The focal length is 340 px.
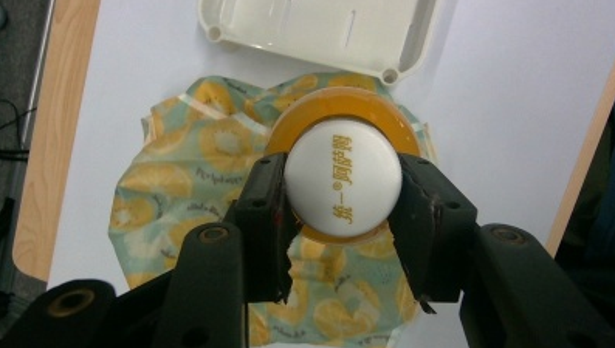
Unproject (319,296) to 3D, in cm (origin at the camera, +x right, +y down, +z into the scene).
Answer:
(1.0, 9.5, 26.2)

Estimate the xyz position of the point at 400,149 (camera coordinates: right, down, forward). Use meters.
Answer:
(0.034, -0.009, 0.122)

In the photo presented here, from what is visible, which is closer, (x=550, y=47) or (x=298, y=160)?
(x=298, y=160)

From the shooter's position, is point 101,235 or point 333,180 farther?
point 101,235

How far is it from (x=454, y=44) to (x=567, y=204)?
180mm

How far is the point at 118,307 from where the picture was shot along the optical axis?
0.061 meters

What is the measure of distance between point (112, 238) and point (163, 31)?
8.46 inches

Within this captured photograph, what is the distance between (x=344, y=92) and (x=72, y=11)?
42.0 centimetres

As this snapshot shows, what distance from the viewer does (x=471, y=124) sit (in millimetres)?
307

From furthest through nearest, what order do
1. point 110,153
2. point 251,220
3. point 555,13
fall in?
point 110,153 → point 555,13 → point 251,220

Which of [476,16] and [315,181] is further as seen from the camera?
[476,16]

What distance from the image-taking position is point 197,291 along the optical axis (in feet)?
0.188

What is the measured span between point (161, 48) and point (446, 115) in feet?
0.969

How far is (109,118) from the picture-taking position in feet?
1.207

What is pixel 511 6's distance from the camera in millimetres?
291

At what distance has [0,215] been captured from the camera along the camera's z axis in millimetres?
1167

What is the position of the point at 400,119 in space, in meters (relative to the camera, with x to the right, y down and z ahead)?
(0.035, -0.021, 0.127)

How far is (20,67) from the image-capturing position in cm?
110.3

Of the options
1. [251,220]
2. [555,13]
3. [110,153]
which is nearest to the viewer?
[251,220]

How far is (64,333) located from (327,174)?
2.48 inches

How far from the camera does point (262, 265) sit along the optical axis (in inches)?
3.08

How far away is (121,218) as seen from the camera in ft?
0.891

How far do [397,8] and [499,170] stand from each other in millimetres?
177
